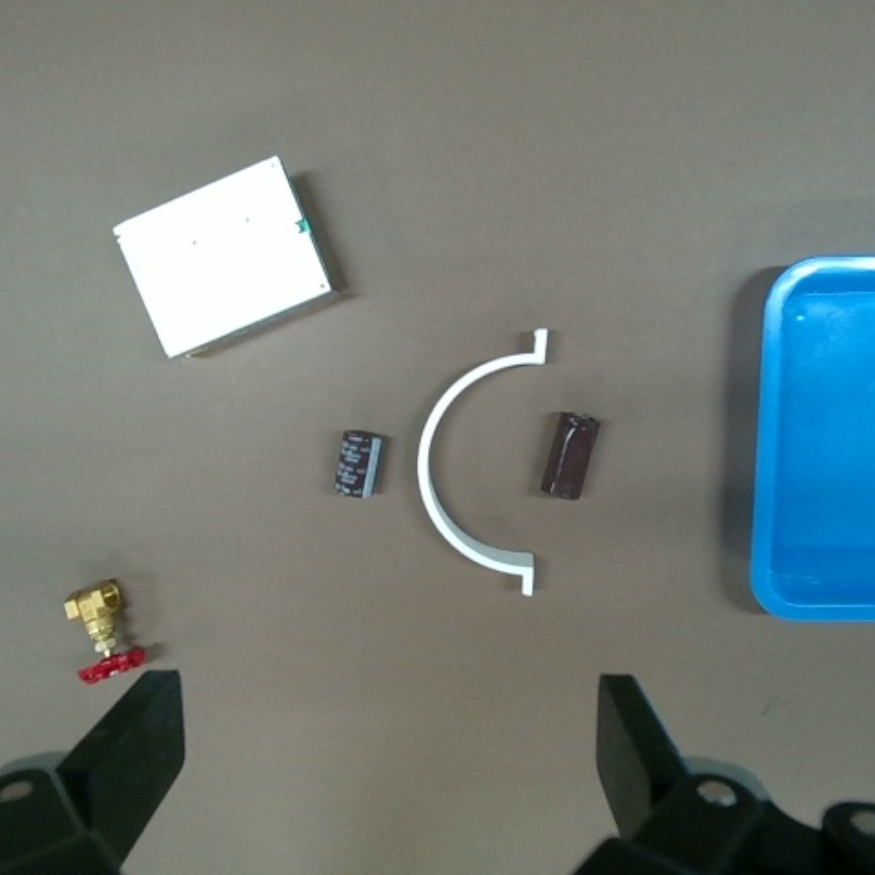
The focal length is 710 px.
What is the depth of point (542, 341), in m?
0.506
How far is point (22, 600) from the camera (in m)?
0.585
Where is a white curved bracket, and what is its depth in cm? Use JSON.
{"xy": [504, 560], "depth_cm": 53.7}
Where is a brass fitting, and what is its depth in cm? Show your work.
Pixel: (93, 606)
Opposite edges: (87, 589), (111, 650)
Size in the image = sqrt((111 - 87)^2 + (650 - 589)^2) = 66 px
True size ≈ 5.3 cm
Depth = focal length * true size / size in the image = 710 * 5.3 / 66 = 57.0 cm
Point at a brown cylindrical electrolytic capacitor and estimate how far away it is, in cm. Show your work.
Pixel: (576, 432)
Opposite edges: (559, 496), (581, 414)
Size in the image = sqrt((581 - 559)^2 + (496 - 414)^2) = 85 px
True size ≈ 6.1 cm
Depth = focal length * true size / size in the image = 710 * 6.1 / 85 = 51.0 cm
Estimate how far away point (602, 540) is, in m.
0.551
